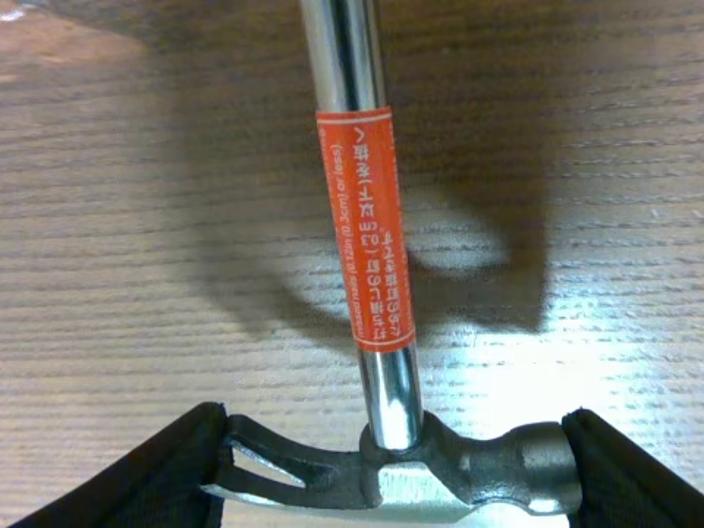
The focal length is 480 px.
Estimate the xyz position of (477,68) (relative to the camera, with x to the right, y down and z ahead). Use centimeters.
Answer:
(2.3, -3.6, 8.5)

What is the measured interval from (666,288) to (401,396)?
0.209ft

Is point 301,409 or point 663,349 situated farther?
point 301,409

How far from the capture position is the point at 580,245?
9.6 cm

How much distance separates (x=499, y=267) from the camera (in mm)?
100

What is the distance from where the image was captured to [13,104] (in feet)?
0.34

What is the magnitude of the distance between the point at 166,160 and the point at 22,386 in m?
0.08

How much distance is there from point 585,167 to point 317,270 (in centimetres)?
6.0

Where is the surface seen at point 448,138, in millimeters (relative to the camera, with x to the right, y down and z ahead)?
(19, -24, 91)

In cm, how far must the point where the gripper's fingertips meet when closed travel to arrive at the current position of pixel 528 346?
3.8

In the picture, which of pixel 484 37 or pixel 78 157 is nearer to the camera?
pixel 484 37

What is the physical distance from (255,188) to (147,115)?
0.082 ft

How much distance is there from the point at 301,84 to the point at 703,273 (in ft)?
0.30

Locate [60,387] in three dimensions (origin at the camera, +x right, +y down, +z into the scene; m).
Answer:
(-0.077, 0.033, 0.135)

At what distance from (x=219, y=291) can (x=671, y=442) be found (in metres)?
0.12

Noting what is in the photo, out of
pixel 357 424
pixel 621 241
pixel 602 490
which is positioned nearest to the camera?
pixel 602 490

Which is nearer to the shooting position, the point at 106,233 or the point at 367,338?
the point at 367,338

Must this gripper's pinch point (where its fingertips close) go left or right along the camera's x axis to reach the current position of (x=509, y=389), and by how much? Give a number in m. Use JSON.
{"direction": "right", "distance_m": 0.030}

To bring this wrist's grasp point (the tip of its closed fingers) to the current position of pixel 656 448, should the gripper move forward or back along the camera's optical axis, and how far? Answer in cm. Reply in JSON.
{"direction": "forward", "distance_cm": 1.9}

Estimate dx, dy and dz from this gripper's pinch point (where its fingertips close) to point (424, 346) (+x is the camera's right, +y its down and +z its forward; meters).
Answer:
(0.008, -0.014, 0.017)

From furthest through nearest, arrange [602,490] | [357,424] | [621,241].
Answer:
[357,424] > [621,241] > [602,490]

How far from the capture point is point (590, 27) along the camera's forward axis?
7.9 cm

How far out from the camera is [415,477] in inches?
3.24

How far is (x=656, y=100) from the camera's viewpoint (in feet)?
0.27

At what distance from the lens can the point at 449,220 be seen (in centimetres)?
9.8

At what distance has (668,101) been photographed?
8.1 centimetres

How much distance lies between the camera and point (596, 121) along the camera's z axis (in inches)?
3.34
